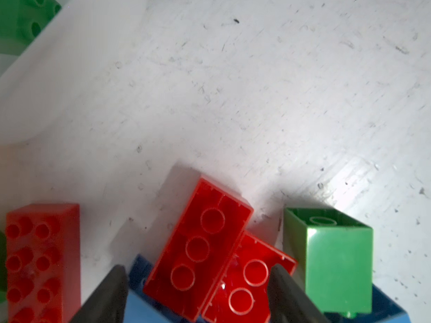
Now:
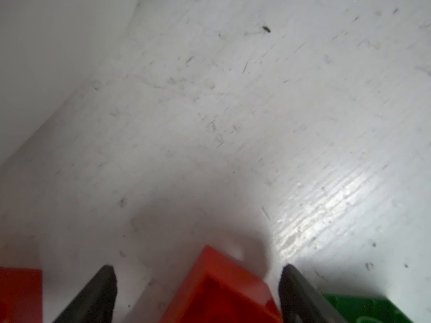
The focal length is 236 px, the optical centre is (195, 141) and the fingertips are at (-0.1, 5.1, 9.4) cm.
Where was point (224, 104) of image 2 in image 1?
[210, 73]
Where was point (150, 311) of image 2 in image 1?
[161, 230]
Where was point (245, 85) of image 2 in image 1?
[224, 60]
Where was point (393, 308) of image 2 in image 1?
[338, 212]
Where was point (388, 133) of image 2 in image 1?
[326, 88]
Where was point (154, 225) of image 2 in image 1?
[163, 164]
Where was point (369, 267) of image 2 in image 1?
[320, 186]
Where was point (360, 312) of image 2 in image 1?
[313, 215]
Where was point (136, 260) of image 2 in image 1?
[150, 192]
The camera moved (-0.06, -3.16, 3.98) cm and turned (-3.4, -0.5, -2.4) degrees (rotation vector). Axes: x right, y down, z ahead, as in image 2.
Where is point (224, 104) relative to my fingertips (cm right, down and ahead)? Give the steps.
In image 1: (210, 73)
Lens distortion: small, but non-square pixels can throw off triangulation
Estimated depth ≈ 10.2 cm
Right of the camera = (x - centre x) * depth / focal length = (224 - 195) * 10.2 / 236 = 1.3 cm
Down from the camera = (y - centre y) * depth / focal length = (104 - 141) * 10.2 / 236 = -1.6 cm
From the fingertips = (right, down, depth) - fingertips = (1.3, -1.6, 10.2) - (-0.1, 5.1, 9.4) = (1.4, -6.7, 0.8) cm
Would the fingertips close on that exact spot? no
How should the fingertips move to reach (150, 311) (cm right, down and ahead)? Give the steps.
In image 1: (161, 230)
Lens distortion: small
With the camera's turn undone = (161, 230) rotated by (3.4, 0.5, 2.4) degrees = (160, 213)
Disparity in y = 213 - 311 = -98 px
Pixels from centre = 213 - 141 = 72 px
Depth = (focal length * move down - pixels from centre * move ahead) / disparity = (236 * (-3.16) - 72 * 3.98) / (-98) = (-745.76 - 286.56) / (-98) = -1032.32 / (-98) = 10.5 cm
Right of the camera ≈ -2.0 cm
Down from the camera ≈ 7.1 cm
From the fingertips = (right, down, depth) - fingertips = (-2.0, 7.1, 10.5) - (-0.1, 5.1, 9.4) = (-1.9, 2.0, 1.1) cm
Would the fingertips close on that exact spot? no
